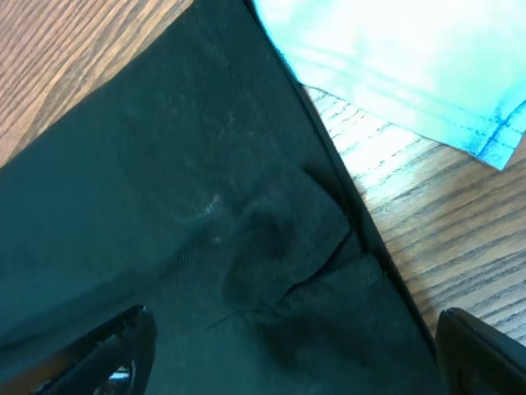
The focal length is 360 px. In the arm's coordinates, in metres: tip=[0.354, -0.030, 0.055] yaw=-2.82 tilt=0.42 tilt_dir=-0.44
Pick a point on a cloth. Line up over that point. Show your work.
Cloth: pixel (455, 67)
Going straight down, the gripper lands at: (340, 257)
Gap right in the image ≈ 0.041 m
Gap up in the image ≈ 0.077 m
Image right, in the arm's axes = (cos(yaw), sin(yaw)) = (cos(-2.82), sin(-2.82)) = (-0.949, -0.316)
Image up, in the arm's axes = (-sin(yaw), cos(yaw)) = (0.316, -0.949)
Move = gap right · image right + gap up · image up = 0.041 · (-0.949, -0.316) + 0.077 · (0.316, -0.949) = (-0.015, -0.086) m
New position = tip + move = (0.354, -0.030) + (-0.015, -0.086) = (0.339, -0.116) m
Distance to move = √((-0.015)² + (-0.086)²) = 0.087 m
Lined up before the move (within 0.02 m)? 0.087 ≥ 0.02, so no
